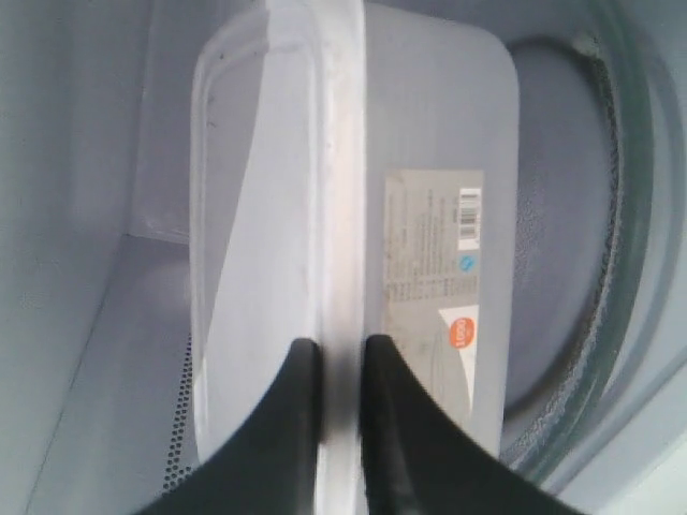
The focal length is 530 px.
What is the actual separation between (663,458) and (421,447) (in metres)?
0.107

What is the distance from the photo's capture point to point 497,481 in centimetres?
6.6

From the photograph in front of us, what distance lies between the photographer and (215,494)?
0.207 ft

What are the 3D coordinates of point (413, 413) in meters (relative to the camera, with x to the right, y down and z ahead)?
(0.011, 0.028, 0.085)

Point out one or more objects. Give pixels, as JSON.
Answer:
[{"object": "white plastic container", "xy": [430, 107]}]

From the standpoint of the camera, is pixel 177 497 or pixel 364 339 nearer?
pixel 177 497

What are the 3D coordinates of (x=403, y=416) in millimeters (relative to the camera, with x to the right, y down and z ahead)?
(9, 28, 82)

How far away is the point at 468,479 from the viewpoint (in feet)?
0.215

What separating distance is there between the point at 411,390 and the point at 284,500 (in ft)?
0.117

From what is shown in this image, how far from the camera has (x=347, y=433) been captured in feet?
0.327

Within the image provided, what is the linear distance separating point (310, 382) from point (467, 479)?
1.37 inches

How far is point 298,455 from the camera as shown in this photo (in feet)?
0.241

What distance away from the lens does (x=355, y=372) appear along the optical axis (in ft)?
0.329

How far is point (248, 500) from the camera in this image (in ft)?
0.202

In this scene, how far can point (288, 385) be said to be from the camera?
94 mm
